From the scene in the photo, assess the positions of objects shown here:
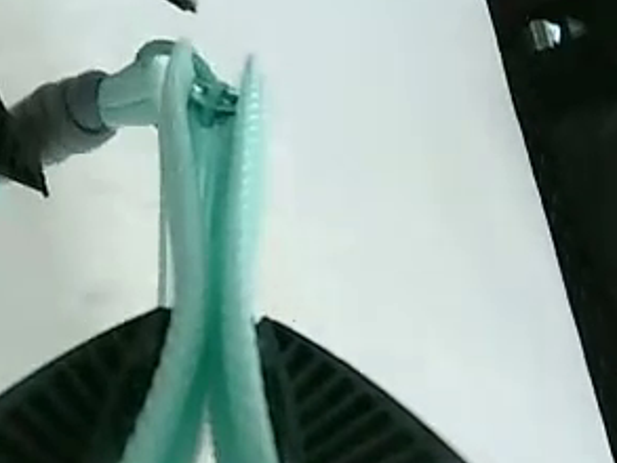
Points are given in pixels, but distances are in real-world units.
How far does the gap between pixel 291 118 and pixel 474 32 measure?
0.691ft

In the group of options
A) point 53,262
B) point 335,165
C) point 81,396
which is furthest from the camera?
point 335,165

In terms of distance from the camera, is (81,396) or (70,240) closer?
(81,396)

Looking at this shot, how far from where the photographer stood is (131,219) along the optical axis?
0.391 meters

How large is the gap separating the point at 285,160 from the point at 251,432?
360 mm

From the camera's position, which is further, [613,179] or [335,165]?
[613,179]

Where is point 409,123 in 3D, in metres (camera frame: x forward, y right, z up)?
(0.550, 0.057, 0.062)

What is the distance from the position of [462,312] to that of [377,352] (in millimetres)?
79

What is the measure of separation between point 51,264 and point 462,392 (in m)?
0.252

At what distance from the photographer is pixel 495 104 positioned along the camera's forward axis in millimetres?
630

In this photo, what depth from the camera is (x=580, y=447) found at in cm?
59.5

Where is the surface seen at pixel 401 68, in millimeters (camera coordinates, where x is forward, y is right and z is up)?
(558, 54, 95)

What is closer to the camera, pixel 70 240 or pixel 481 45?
pixel 70 240

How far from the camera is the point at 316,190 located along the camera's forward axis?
1.568 feet

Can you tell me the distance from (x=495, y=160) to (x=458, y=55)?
70mm

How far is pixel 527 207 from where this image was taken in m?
0.625

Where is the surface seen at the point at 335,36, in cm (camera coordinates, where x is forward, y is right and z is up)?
(51.9, 1.5, 10.6)

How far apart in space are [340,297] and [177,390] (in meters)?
0.356

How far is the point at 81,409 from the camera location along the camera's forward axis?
109mm

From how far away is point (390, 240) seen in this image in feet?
1.673

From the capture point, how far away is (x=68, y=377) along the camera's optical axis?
11.4 cm

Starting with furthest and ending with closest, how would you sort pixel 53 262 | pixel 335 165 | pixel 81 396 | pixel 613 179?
pixel 613 179 > pixel 335 165 > pixel 53 262 > pixel 81 396

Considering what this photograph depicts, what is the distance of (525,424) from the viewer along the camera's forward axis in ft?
1.830
